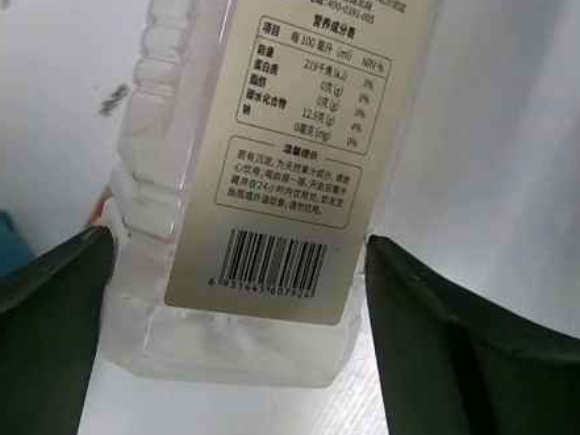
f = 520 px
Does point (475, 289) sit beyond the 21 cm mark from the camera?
yes
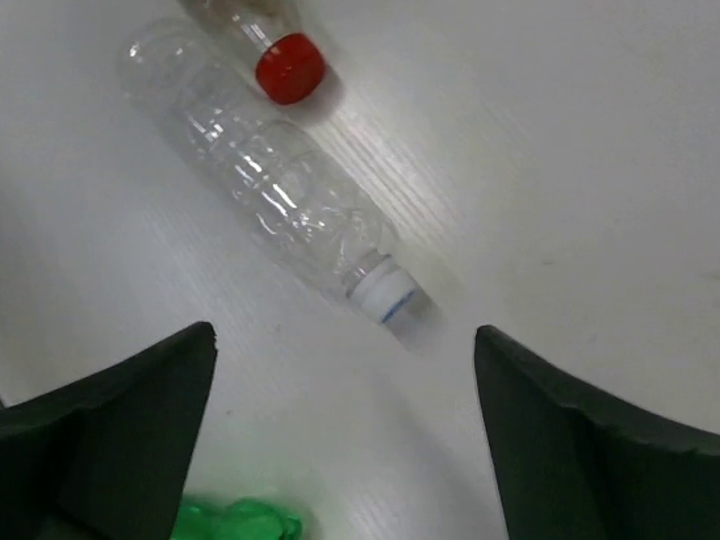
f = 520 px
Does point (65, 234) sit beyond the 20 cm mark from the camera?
yes
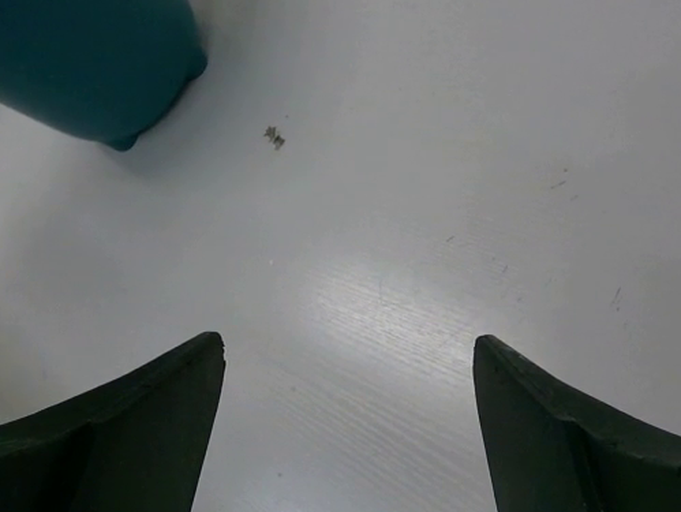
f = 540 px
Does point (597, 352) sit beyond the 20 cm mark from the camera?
yes
